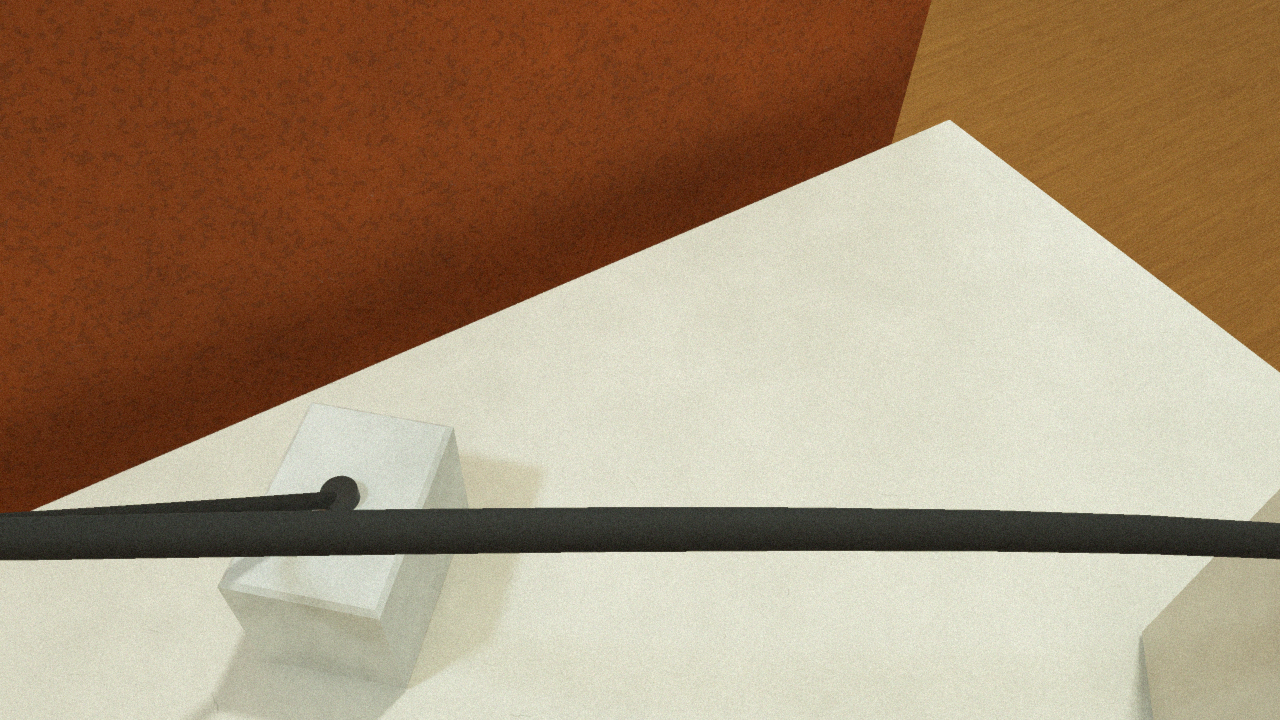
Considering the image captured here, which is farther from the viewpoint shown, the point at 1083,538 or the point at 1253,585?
the point at 1253,585

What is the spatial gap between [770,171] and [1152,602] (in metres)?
0.328

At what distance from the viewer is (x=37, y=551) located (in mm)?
135

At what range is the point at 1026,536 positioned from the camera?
0.143 m

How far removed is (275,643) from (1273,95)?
1962 mm

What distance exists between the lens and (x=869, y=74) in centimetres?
60.9

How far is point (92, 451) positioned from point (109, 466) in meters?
0.015

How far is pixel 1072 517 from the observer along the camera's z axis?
0.147 metres

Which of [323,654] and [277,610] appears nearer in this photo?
[277,610]

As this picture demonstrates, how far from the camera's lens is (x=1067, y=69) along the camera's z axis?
1802mm

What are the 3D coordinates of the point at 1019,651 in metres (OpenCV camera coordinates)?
(0.147, 0.113, 0.390)

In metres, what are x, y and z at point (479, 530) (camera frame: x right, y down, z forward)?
(-0.021, 0.022, 0.130)

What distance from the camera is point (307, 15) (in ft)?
1.270

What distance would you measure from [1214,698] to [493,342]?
12.67 inches

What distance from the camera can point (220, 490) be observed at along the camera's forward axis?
42.5 centimetres

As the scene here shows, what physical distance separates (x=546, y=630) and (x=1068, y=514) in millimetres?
273

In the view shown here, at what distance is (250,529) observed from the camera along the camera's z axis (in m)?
0.130

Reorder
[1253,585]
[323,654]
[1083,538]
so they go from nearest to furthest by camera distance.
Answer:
[1083,538], [1253,585], [323,654]

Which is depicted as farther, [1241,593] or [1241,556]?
[1241,593]

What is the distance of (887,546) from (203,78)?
340 mm

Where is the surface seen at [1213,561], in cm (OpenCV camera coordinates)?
(19.8, 6.9, 34.8)

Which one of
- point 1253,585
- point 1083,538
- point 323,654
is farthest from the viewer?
point 323,654

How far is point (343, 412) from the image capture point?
0.376 metres
